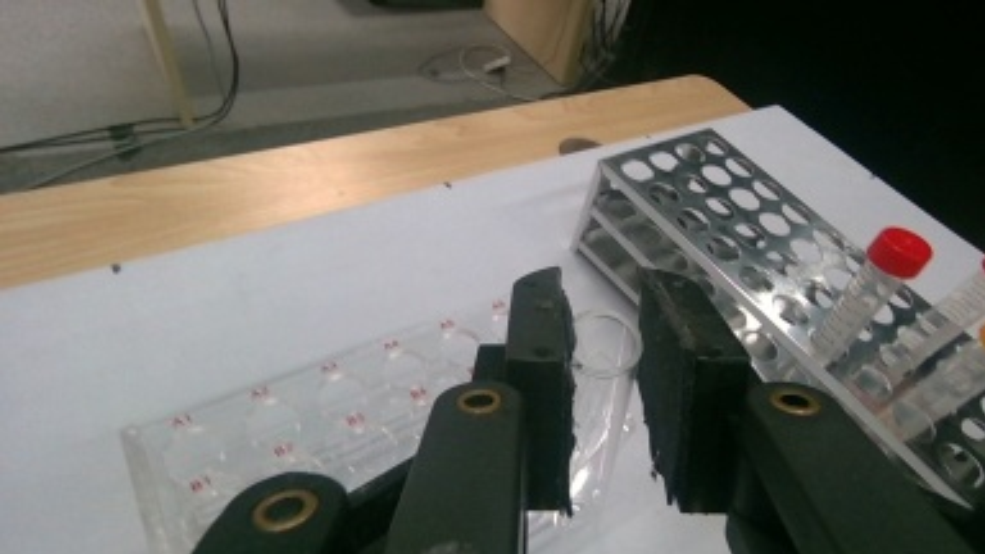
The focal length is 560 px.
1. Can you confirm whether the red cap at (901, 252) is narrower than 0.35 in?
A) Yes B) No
B
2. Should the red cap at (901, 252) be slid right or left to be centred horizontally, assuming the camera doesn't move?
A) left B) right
A
